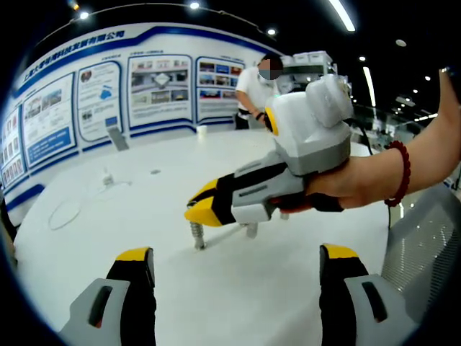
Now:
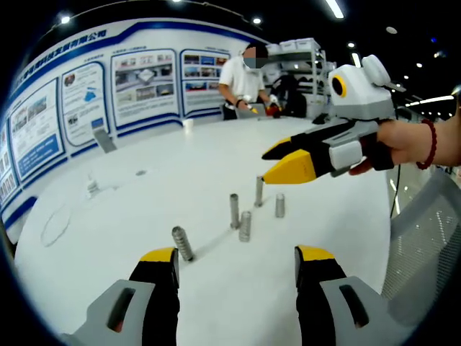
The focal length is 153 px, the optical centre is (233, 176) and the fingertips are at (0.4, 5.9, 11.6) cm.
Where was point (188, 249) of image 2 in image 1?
[201, 237]
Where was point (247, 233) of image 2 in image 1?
[255, 230]
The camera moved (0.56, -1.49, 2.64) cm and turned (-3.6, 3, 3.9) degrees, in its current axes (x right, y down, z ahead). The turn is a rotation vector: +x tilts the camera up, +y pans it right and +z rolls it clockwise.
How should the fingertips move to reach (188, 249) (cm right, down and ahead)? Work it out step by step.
In image 1: (201, 237)
Lens distortion: too large to triangulate
Depth: about 16.5 cm
Right of the camera: about -5.5 cm
Down from the camera: about 8.9 cm
Offset = (right, down, depth) - fingertips = (-5.5, 8.9, 16.5) - (0.4, 5.9, 11.6) = (-5.9, 3.0, 4.9) cm
Would closing now pinch that exact spot? no
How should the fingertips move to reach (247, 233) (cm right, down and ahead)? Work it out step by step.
In image 1: (255, 230)
Lens distortion: too large to triangulate
Depth: about 20.7 cm
Right of the camera: about 2.0 cm
Down from the camera: about 8.2 cm
Offset = (right, down, depth) - fingertips = (2.0, 8.2, 20.7) - (0.4, 5.9, 11.6) = (1.6, 2.3, 9.1) cm
Would closing now pinch that exact spot? no
